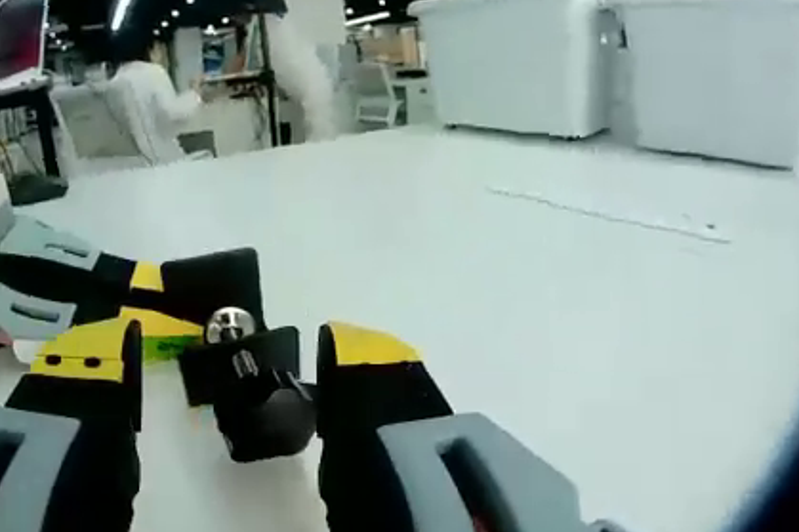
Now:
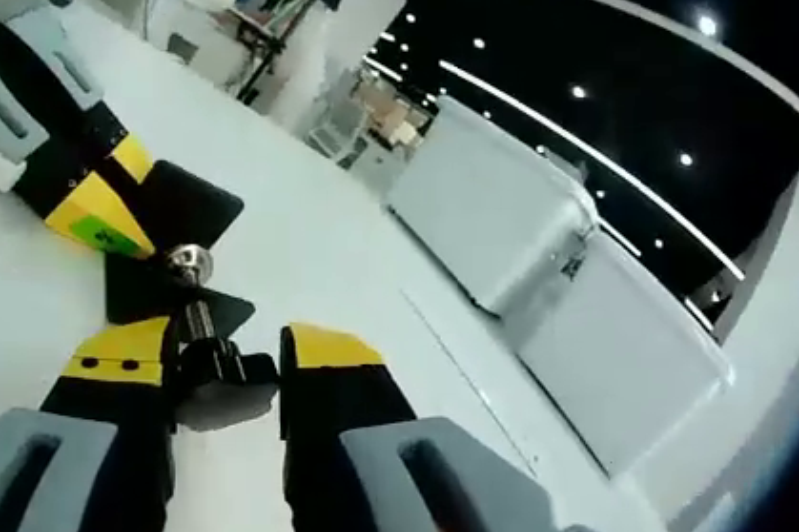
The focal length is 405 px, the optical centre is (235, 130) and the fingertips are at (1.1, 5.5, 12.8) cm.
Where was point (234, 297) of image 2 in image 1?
[276, 329]
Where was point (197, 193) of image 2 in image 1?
[207, 268]
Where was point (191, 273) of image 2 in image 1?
[232, 332]
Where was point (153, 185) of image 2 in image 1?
[174, 285]
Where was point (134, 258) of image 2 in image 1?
[198, 346]
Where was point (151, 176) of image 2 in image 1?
[166, 280]
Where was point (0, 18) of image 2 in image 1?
out of view
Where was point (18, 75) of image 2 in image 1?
[30, 280]
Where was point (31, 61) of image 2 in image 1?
[33, 264]
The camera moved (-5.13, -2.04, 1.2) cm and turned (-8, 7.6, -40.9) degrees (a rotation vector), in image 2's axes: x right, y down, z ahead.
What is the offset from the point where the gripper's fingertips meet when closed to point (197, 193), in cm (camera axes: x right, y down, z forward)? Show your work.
In image 1: (207, 268)
Lens distortion: small
Without the rotation = (207, 268) rotated by (8, -7.6, 40.9) degrees = (93, 145)
Shift in x = 93 - 197 = -104 px
Pixels from centre = 93 - 235 = -142 px
Depth = (focal length * move right - pixels from centre * move ahead) / shift = (405 * (-5.13) - (-142) * 1.2) / (-104) = (-2077.65 - (-170.4)) / (-104) = -1907.25 / (-104) = 18.3 cm
Right of the camera = (x - centre x) * depth / focal length = (197 - 235) * 18.3 / 405 = -1.7 cm
Down from the camera = (y - centre y) * depth / focal length = (193 - 130) * 18.3 / 405 = 2.8 cm
Offset = (right, down, depth) - fingertips = (-1.7, 2.8, 18.3) - (1.1, 5.5, 12.8) = (-2.8, -2.7, 5.5) cm
Between the fingers? no
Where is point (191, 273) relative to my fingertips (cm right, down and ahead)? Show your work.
In image 1: (232, 332)
Lens distortion: too large to triangulate
Depth by eye ~ 15.0 cm
Right of the camera ~ -1.7 cm
Down from the camera ~ 5.6 cm
Offset = (right, down, depth) - fingertips = (-1.7, 5.6, 15.0) - (1.1, 5.5, 12.8) = (-2.8, 0.1, 2.2) cm
Between the fingers? no
